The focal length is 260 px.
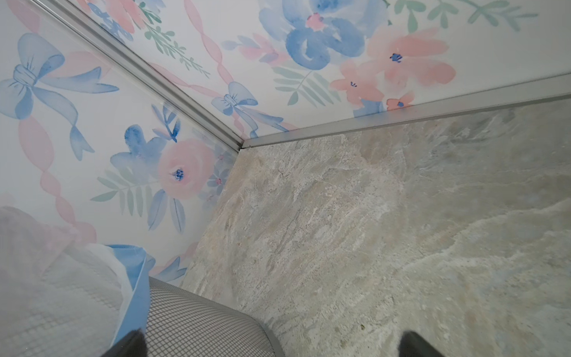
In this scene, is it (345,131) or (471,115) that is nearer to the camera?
(471,115)

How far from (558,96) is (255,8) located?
12.48 inches

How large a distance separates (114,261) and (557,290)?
0.33 meters

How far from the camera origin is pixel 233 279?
42.3 cm

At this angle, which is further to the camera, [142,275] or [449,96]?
[449,96]

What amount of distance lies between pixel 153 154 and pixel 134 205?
4.37 inches

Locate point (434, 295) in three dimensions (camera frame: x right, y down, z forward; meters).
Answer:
(0.127, 0.094, 0.222)

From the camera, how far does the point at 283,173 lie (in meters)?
0.47

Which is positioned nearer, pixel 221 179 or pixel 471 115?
pixel 471 115

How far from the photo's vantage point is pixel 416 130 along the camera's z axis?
317 mm

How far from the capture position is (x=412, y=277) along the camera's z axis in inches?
9.48

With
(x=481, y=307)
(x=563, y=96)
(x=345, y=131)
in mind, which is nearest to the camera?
(x=481, y=307)

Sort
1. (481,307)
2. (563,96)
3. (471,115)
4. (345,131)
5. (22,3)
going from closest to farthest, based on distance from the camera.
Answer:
(481,307)
(563,96)
(471,115)
(345,131)
(22,3)

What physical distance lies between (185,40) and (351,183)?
0.35 m

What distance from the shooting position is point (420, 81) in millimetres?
322

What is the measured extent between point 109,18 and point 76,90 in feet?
0.46

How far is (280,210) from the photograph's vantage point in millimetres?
423

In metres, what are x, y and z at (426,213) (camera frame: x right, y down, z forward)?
(0.139, 0.033, 0.261)

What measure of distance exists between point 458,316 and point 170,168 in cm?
57.8

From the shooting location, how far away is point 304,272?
0.33 m

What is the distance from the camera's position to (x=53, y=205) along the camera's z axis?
45.9 centimetres

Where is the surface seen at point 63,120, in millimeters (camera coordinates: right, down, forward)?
(-414, -99, 476)

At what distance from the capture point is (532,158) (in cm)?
22.5
